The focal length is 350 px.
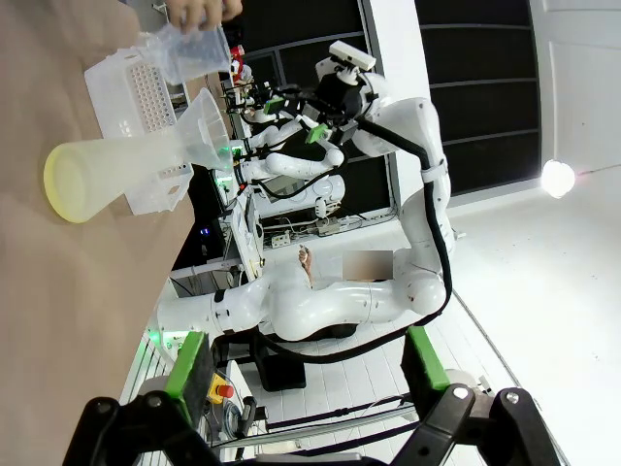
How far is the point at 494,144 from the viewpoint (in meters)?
4.76

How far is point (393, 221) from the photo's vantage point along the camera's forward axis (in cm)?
503.4

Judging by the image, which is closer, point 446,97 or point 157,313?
point 157,313

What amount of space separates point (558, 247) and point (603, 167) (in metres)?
1.51

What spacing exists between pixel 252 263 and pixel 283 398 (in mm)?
1311

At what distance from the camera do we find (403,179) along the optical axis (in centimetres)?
483.8

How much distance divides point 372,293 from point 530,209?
4838 millimetres

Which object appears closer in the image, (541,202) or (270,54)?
(270,54)

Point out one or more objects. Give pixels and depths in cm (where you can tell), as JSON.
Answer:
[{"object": "flask", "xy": [108, 175], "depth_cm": 36.2}, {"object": "beaker", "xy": [188, 49]}]

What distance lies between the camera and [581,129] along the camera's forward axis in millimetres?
3838

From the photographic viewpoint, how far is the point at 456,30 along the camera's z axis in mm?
3919

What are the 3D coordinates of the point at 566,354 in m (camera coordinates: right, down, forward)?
(2.225, 0.999, 2.344)

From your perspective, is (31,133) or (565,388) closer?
(31,133)

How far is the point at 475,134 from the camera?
4666mm

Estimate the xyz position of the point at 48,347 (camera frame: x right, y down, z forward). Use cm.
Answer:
(-26.8, 11.1, 27.9)

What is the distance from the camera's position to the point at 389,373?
109.81 inches

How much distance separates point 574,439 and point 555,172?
86.31 inches

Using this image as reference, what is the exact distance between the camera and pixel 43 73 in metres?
0.33
